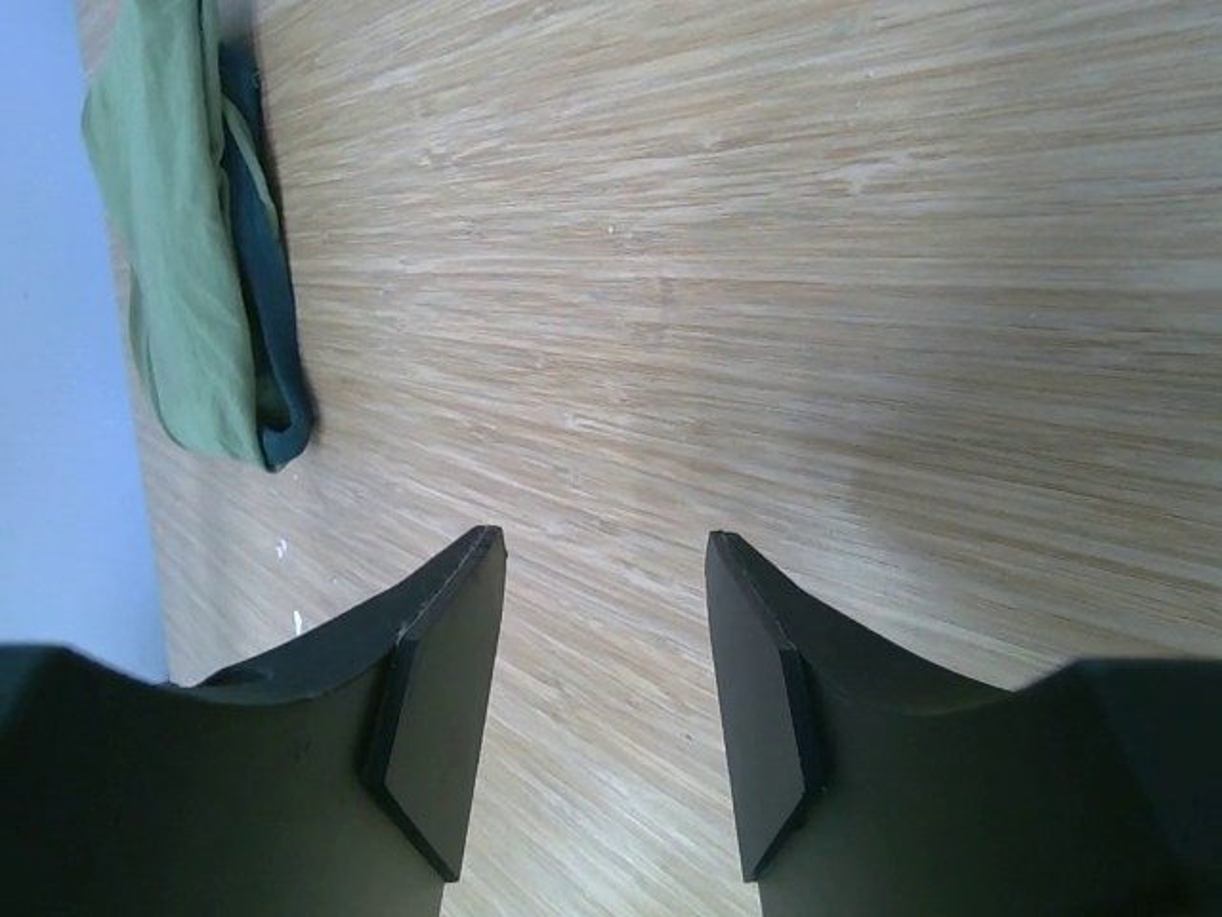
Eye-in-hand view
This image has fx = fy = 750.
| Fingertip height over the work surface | 4.6cm |
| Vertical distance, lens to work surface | 14.2cm |
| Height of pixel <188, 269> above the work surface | 4.0cm |
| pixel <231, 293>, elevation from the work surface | 2.8cm |
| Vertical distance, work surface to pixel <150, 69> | 4.1cm |
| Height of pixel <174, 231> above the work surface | 4.1cm |
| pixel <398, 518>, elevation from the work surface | 0.0cm |
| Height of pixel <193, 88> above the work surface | 3.1cm |
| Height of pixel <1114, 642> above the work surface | 0.0cm |
